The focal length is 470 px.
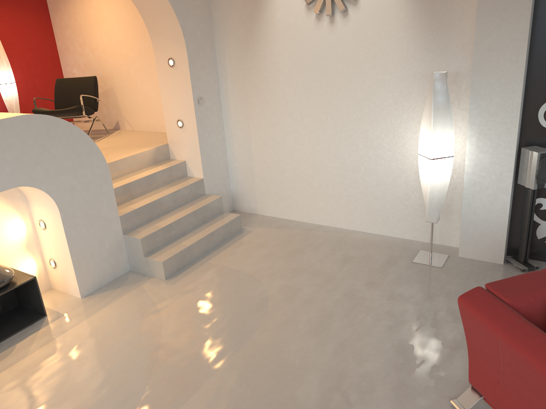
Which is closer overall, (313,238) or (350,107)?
(350,107)

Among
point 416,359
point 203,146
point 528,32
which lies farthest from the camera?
point 203,146

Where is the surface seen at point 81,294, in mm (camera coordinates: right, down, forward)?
(-1788, 845, 4422)

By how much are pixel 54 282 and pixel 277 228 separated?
2.45 m

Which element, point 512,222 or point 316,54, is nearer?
point 512,222

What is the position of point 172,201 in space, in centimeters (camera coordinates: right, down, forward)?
(-112, -3, 529)

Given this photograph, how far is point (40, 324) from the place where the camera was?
13.3 feet

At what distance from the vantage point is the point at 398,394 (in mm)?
3001

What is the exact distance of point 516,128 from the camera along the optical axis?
3.99 m

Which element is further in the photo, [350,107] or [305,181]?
[305,181]

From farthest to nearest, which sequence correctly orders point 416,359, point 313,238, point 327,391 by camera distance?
point 313,238 → point 416,359 → point 327,391

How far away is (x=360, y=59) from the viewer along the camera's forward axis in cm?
470

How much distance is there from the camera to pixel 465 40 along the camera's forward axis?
13.6ft

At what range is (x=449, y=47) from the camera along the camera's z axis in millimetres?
4233

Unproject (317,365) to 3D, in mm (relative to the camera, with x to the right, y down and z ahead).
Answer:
(313, 1129, 3319)

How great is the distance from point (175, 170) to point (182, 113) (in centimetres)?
67

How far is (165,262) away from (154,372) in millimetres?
1392

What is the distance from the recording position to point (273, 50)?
5.18 m

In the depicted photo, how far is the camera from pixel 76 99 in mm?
6430

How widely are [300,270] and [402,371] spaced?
1.61m

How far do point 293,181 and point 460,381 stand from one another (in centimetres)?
308

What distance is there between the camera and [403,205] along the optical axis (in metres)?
4.98

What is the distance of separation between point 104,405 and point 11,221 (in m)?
2.03
